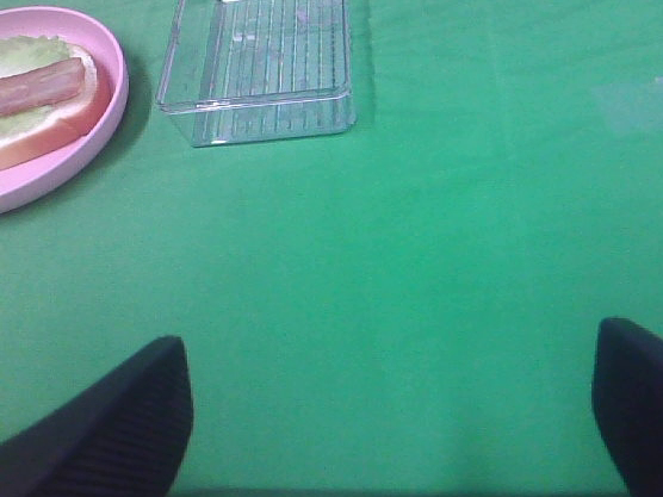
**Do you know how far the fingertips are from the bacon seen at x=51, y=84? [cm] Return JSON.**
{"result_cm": 42.7}

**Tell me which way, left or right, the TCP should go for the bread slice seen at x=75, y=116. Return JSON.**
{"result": "left"}

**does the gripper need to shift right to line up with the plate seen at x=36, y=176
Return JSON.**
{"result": false}

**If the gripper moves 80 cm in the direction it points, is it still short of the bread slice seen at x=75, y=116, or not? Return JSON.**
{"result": false}

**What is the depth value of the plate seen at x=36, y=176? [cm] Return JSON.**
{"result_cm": 39.9}

